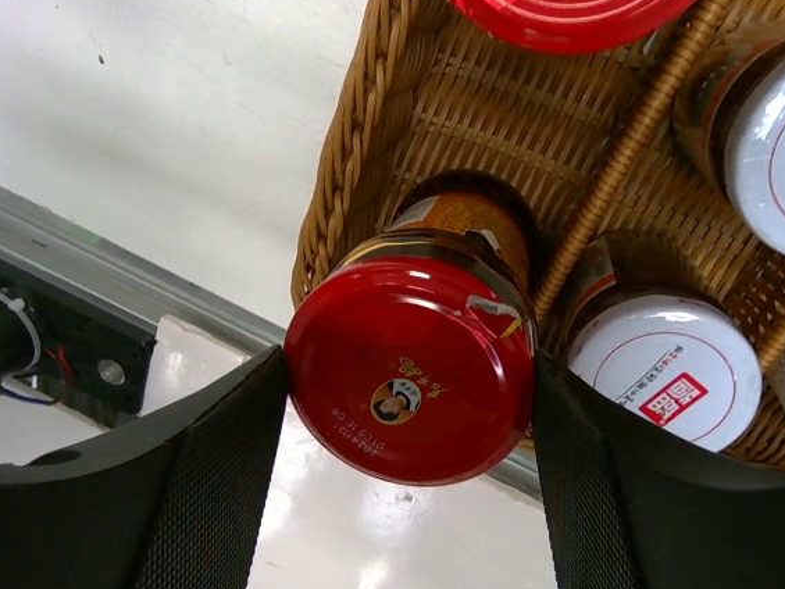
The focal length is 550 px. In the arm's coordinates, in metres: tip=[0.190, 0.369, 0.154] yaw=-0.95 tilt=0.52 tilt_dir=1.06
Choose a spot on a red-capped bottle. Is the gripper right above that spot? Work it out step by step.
Red-capped bottle: pixel (409, 370)
Spot straight below the gripper: (409, 361)
Gap right in the picture ≈ 0.005 m
Gap up in the picture ≈ 0.007 m
Picture right, in the arm's axes = (cos(yaw), sin(yaw)) = (cos(-0.95), sin(-0.95)) = (0.582, -0.813)
Picture up, in the arm's axes = (-sin(yaw), cos(yaw)) = (0.813, 0.582)
Move = gap right * picture right + gap up * picture up = 0.005 * (0.582, -0.813) + 0.007 * (0.813, 0.582) = (0.009, 0.000) m
Target = tip + move = (0.190, 0.369) + (0.009, 0.000) = (0.199, 0.369) m
Distance to move = sqrt(0.009^2 + 0.000^2) = 0.009 m
Lined up (within 0.02 m)? 0.009 < 0.02, so yes
